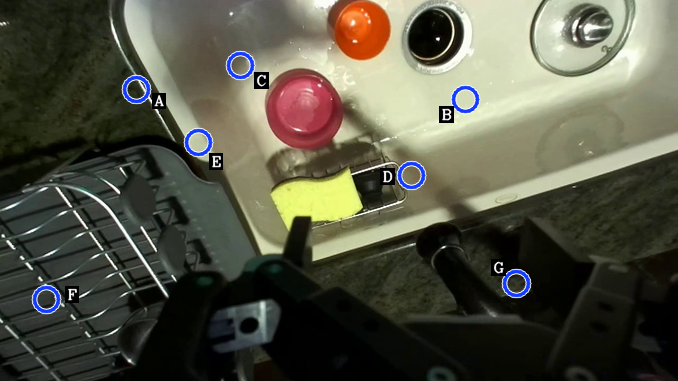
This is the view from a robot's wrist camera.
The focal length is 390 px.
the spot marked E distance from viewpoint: 481 millimeters
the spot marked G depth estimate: 563 millimeters
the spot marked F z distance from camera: 488 millimeters
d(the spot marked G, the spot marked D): 226 millimeters
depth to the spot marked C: 608 millimeters
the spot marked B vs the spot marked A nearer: the spot marked A
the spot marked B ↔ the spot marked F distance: 674 millimeters
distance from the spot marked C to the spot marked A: 219 millimeters
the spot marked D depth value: 641 millimeters
